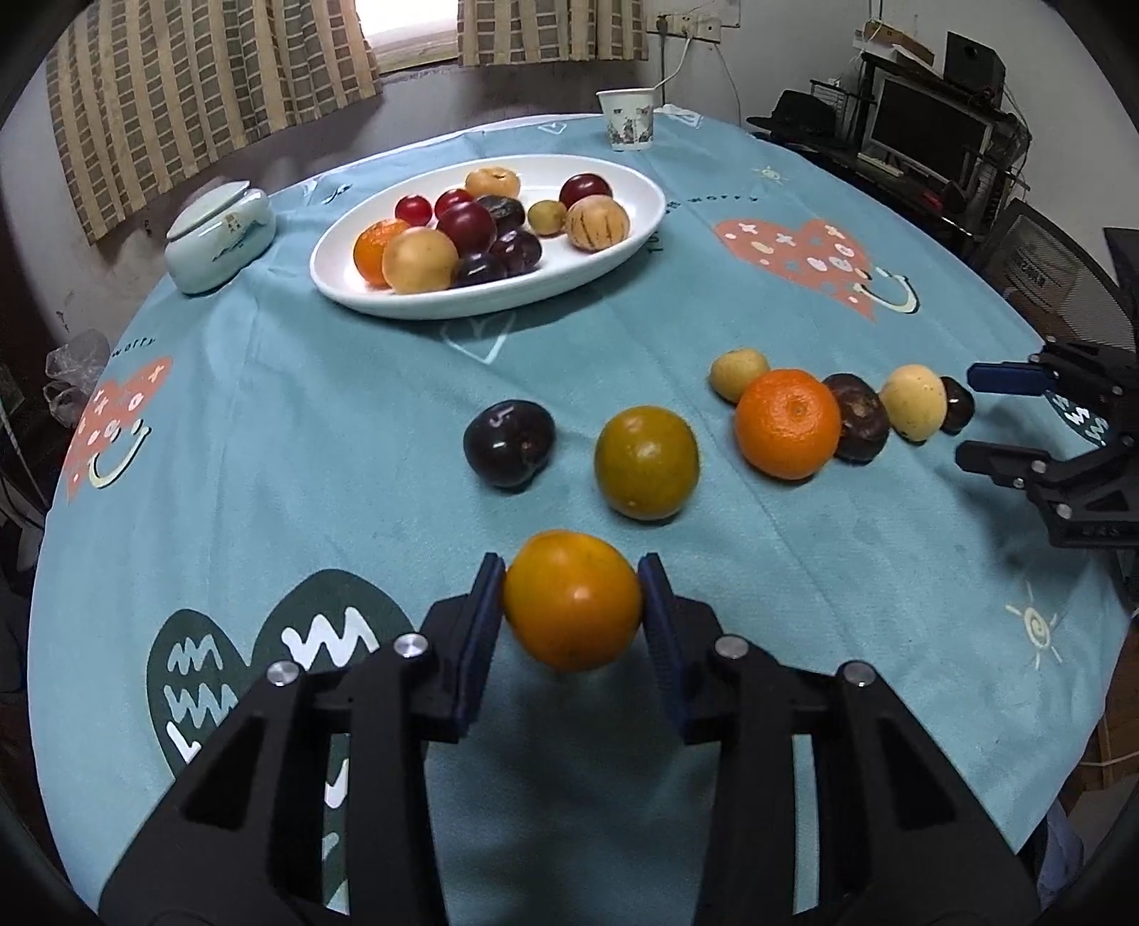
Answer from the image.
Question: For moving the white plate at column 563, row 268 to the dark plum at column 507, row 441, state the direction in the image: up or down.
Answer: Down.

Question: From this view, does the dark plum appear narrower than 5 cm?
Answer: Yes.

